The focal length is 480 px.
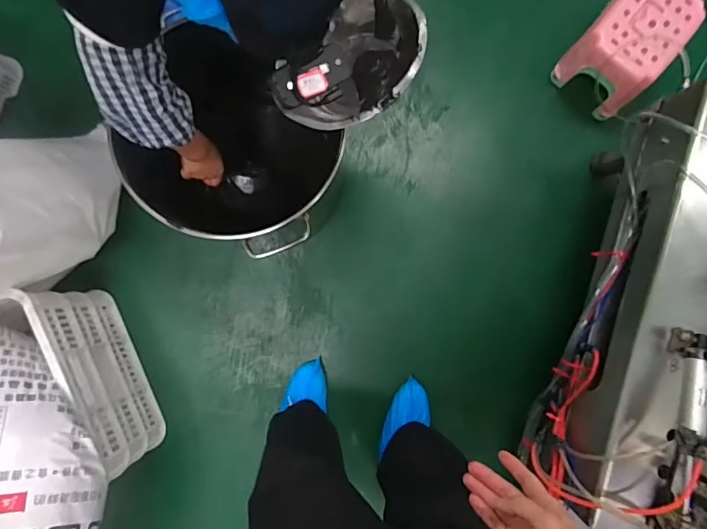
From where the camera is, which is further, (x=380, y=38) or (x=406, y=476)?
(x=406, y=476)

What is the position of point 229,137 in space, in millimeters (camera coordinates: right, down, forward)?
(-292, -300, 1135)

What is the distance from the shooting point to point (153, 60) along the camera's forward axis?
0.649 metres

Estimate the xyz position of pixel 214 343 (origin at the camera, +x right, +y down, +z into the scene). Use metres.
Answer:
(-0.346, 0.195, 1.220)

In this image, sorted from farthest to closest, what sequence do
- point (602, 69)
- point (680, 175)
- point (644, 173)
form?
point (602, 69) → point (644, 173) → point (680, 175)

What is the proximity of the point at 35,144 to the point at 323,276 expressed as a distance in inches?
26.90

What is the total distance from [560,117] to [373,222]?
2.034ft

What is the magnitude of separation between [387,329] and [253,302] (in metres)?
0.362

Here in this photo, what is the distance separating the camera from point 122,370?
1.146 meters

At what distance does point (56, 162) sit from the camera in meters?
1.033

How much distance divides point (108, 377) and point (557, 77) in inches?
52.24

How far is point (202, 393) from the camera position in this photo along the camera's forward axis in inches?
47.32

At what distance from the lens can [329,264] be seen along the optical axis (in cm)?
123.6

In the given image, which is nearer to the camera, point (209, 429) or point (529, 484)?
point (529, 484)

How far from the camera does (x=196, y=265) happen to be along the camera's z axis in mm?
1206

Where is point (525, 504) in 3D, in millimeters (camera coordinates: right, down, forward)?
(156, 217, 432)

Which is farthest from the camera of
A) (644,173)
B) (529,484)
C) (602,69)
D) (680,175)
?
(602,69)

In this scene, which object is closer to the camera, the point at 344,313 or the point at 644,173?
the point at 644,173

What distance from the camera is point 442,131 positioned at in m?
1.259

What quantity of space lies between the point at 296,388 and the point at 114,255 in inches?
21.83

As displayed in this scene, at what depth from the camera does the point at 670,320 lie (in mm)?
789

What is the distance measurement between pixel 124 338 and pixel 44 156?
45.3cm

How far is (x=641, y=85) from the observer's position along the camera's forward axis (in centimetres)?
109.3
